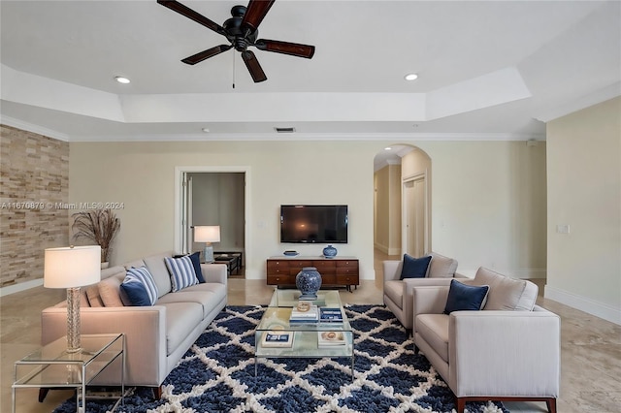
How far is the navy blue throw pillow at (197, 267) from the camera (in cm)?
366.0
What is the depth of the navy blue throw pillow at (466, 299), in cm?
234.4
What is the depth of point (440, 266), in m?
3.270
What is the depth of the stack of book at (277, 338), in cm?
244.9
